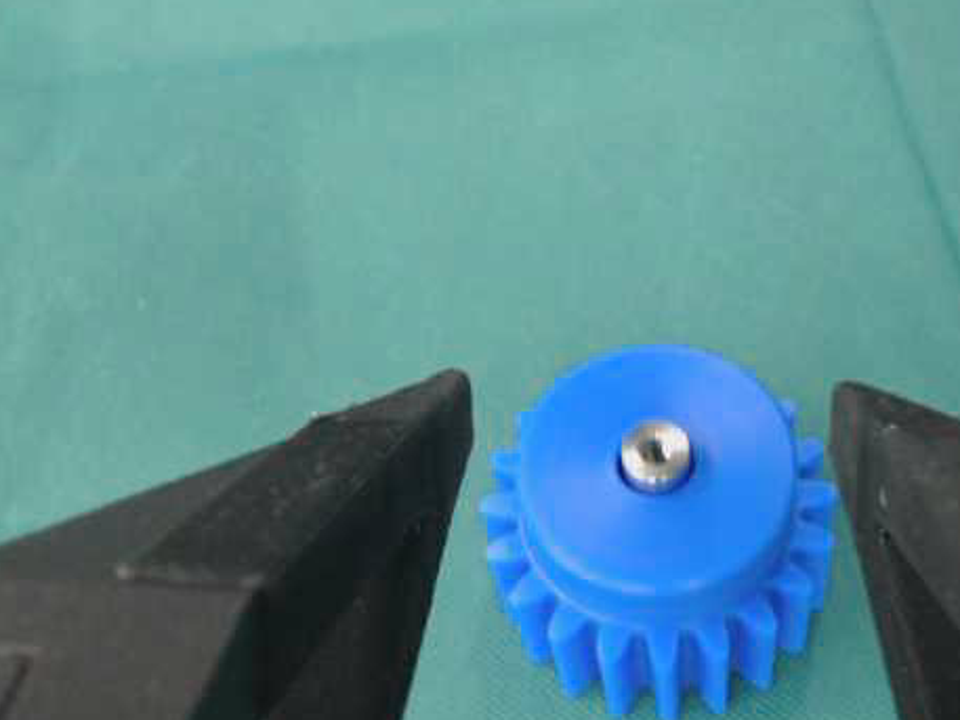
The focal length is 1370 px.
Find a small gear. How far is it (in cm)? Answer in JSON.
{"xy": [658, 513], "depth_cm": 23.1}
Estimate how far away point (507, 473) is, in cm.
24.8
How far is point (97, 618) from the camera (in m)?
0.089
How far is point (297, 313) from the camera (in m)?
0.310
